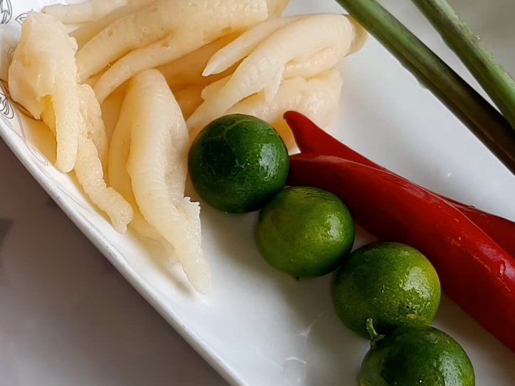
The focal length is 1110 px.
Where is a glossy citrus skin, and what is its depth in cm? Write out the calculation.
Location: (417, 379)
Edge pixels: (360, 374), (474, 385)
Size in pixels = √((474 − 360)² + (385 − 374)²) = 115 px
Physical size ≈ 3.0 cm
Distance from the camera = focal length × physical size ÷ size in pixels = 1110 × 3.0 ÷ 115 = 29.0 cm
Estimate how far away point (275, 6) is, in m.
0.365
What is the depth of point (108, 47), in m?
0.333
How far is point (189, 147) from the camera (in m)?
0.333
